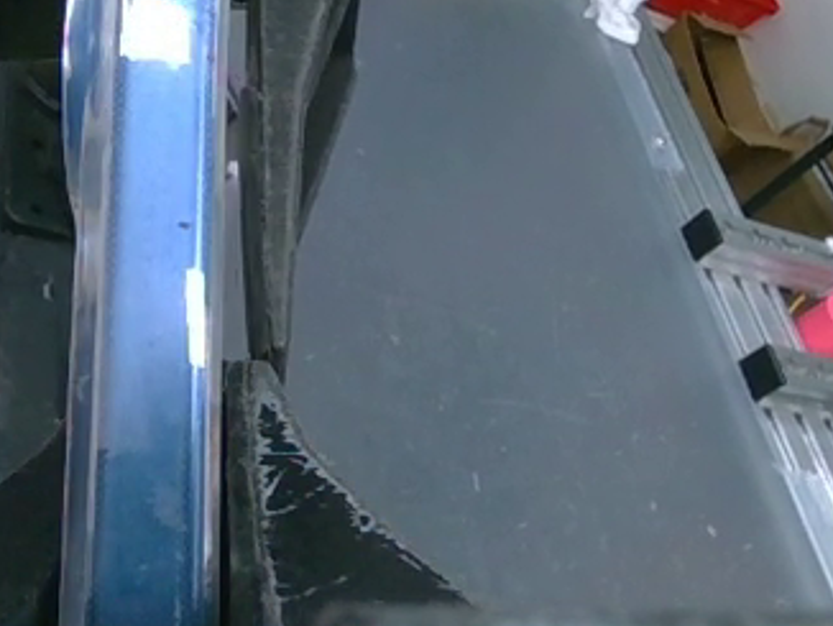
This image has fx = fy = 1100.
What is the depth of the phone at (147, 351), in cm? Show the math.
Actual span ~ 1.1 cm
Edge pixels: (70, 350), (221, 352)
Span in the image = sqrt((221 - 70)**2 + (352 - 350)**2) = 151 px
Depth = focal length * actual span / span in the image = 1100 * 1.1 / 151 = 8.0 cm
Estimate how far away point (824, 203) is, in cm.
225.6
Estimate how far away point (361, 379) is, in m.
0.56
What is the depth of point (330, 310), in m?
0.58
